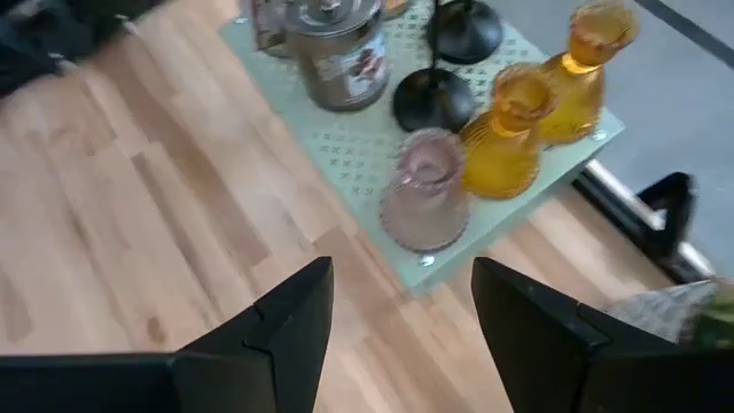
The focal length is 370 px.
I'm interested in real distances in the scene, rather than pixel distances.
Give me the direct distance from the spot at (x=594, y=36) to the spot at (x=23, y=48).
approximately 71.2 cm
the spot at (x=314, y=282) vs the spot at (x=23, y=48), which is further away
the spot at (x=23, y=48)
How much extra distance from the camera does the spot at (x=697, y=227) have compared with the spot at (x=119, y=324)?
approximately 76.2 cm
